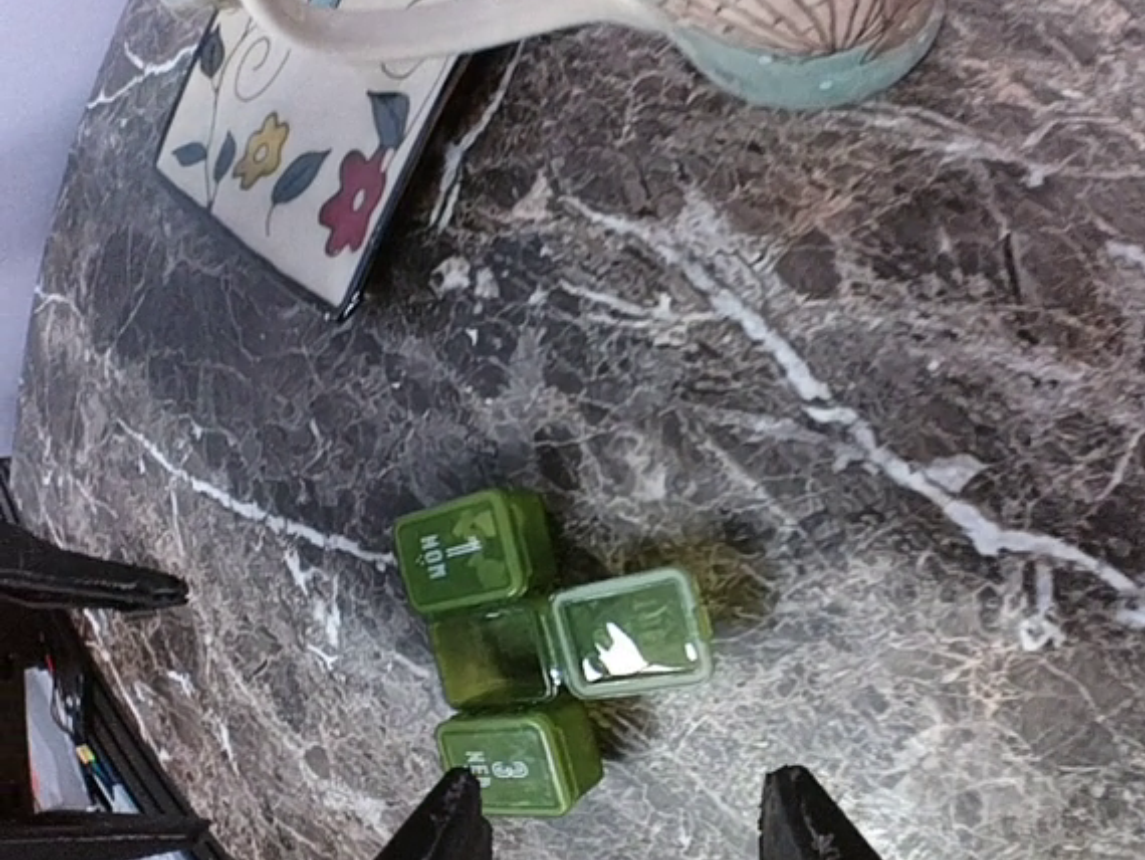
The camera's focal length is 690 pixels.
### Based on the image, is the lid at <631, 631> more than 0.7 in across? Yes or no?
Yes.

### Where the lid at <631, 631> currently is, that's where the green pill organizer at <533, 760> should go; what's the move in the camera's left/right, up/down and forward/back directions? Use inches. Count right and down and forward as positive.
[1.0, -1.4, -0.1]

